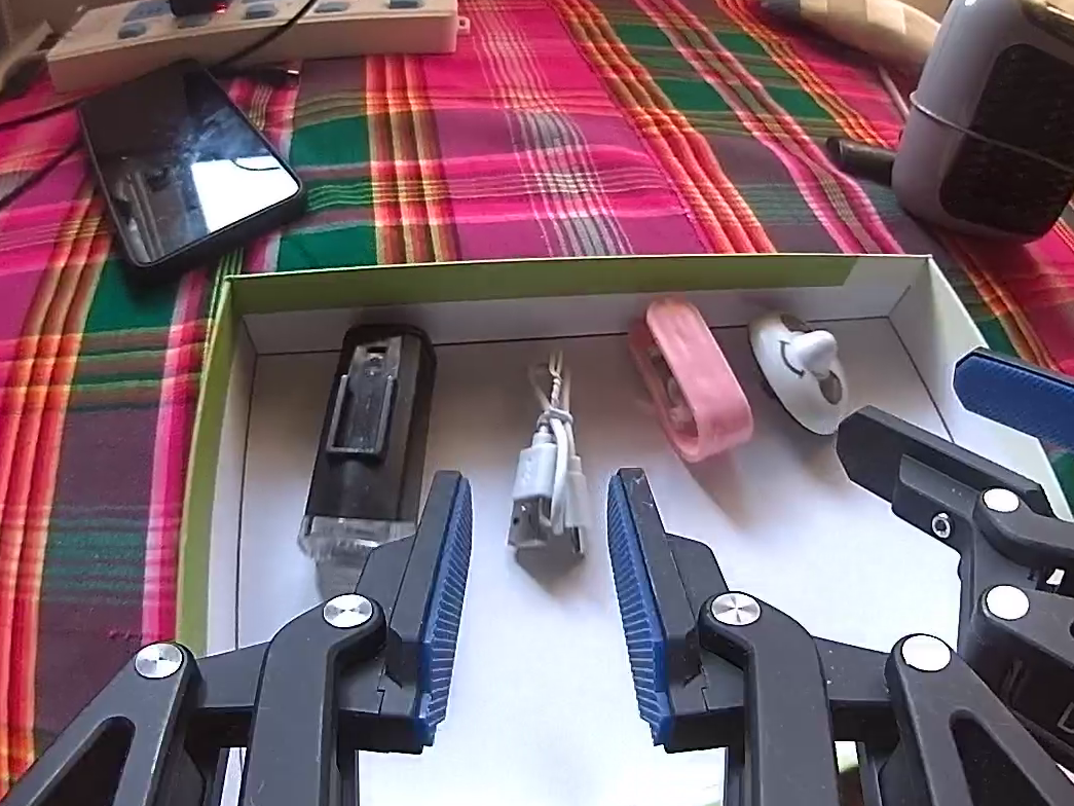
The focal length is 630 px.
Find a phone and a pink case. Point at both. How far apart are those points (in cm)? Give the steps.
Phone: pixel (191, 183), depth ≈ 22.6 cm
Pink case: pixel (705, 415), depth ≈ 16.8 cm
Gap across the image ≈ 20.4 cm
Depth gap = 22.6 - 16.8 = 5.8 cm
Straight-line distance = √(gap across the image² + depth gap²) = √(20.4² + 5.8²) = 21.2 cm
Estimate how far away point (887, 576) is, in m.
0.16
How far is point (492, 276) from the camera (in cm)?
17.9
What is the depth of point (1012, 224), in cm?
26.3
